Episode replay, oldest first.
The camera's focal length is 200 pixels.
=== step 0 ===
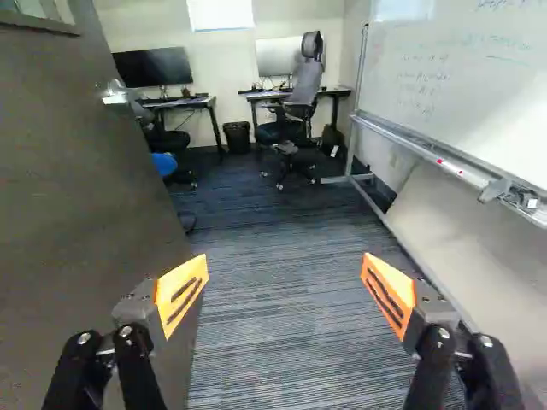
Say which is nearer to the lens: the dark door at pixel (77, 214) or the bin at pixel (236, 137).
The dark door.
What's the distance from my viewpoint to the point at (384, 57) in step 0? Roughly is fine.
Roughly 1.2 m.
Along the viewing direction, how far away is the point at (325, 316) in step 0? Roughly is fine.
Roughly 1.0 m.
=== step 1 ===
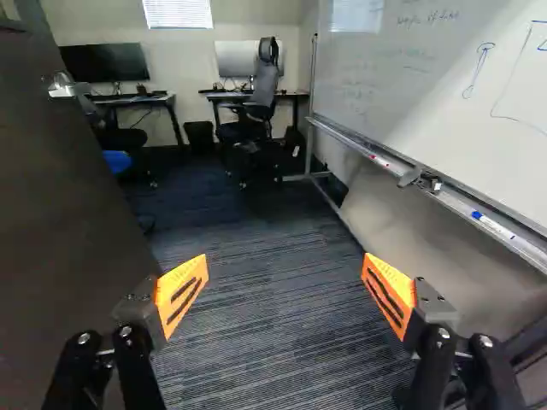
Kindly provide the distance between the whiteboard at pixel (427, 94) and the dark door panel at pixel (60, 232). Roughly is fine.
Roughly 1.2 m.
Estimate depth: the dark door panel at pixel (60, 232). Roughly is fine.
Roughly 0.5 m.
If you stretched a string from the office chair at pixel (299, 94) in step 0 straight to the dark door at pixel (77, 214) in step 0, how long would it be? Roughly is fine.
Roughly 2.0 m.
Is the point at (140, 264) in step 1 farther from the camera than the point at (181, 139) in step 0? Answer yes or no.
No.
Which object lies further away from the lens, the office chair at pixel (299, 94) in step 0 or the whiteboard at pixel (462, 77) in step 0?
The office chair.
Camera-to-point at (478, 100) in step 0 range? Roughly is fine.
Roughly 0.7 m.
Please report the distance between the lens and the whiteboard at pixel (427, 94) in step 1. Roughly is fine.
Roughly 0.7 m.
